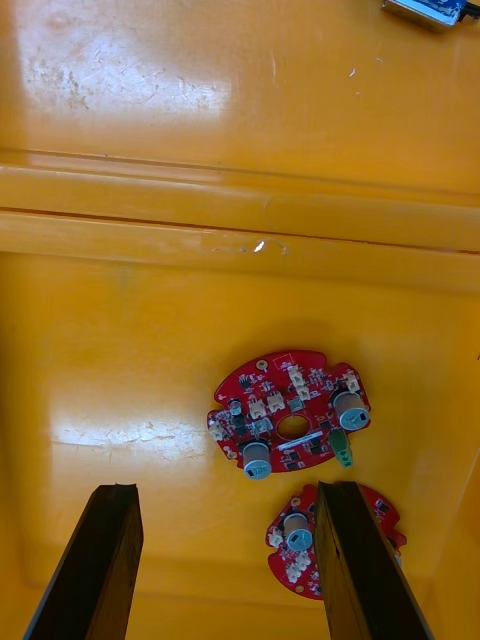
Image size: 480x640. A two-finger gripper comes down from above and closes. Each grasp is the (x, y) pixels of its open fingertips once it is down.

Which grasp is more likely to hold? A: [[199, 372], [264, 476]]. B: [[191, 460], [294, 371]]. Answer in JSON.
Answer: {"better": "A", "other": "finger_hits_object"}

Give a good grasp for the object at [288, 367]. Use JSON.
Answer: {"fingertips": [[191, 375], [279, 476]]}

